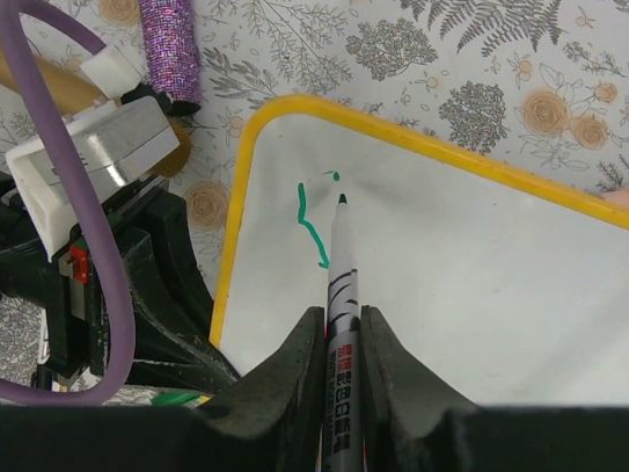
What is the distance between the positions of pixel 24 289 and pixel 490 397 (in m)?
0.25

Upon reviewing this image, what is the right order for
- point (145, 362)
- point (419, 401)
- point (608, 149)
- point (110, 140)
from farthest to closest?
point (608, 149)
point (145, 362)
point (110, 140)
point (419, 401)

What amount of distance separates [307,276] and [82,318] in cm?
11.4

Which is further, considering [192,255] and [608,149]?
[608,149]

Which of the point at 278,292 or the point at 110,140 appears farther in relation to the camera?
the point at 278,292

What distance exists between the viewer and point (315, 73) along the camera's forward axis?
0.42 meters

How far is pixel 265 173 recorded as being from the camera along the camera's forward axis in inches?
8.01

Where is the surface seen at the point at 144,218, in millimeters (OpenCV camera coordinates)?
(-84, -8, 254)

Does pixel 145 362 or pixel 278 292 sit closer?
pixel 278 292

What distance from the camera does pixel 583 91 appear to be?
41.4cm

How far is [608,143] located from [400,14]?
8.12 inches

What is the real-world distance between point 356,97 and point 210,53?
12.4cm

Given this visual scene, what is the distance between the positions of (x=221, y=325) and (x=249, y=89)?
226mm

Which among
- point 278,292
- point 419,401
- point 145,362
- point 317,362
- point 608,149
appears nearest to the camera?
point 419,401

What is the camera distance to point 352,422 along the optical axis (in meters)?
0.10

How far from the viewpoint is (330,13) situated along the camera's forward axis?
42.4 cm

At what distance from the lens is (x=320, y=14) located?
16.69 inches

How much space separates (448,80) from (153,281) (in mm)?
295

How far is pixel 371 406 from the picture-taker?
0.09 m

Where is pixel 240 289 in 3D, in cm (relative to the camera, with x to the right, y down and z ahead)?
(-3.5, 2.6, 24.2)

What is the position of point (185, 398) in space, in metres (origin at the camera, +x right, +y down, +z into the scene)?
(-0.095, 0.120, 0.371)

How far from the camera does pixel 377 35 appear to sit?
0.42 metres

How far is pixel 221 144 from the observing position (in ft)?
1.34
